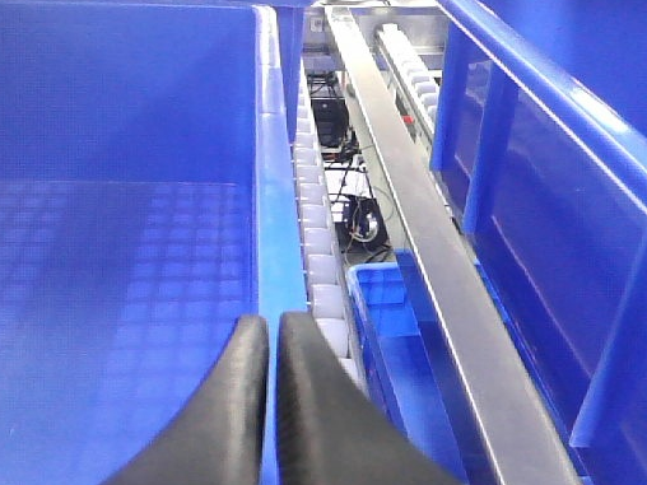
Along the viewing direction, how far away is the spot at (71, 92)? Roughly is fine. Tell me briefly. Approximately 48 cm.
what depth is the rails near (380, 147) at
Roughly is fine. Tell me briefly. The camera is 59 cm from the rails near (380, 147).
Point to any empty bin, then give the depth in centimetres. (75, 241), 47 cm
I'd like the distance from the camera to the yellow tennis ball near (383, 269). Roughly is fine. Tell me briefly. I can't answer that: there isn't a yellow tennis ball in the photo.
